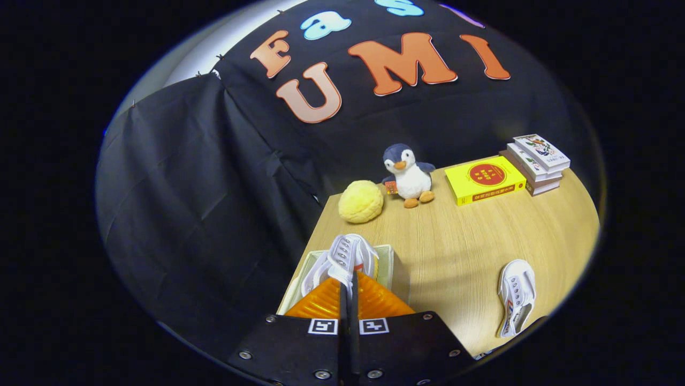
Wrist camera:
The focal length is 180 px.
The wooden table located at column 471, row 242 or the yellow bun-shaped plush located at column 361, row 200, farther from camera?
yellow bun-shaped plush
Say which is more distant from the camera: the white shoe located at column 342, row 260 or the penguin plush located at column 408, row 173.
penguin plush
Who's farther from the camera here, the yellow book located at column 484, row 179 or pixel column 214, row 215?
pixel column 214, row 215
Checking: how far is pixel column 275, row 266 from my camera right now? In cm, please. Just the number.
82.2
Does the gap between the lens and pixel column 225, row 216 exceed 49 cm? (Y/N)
Y
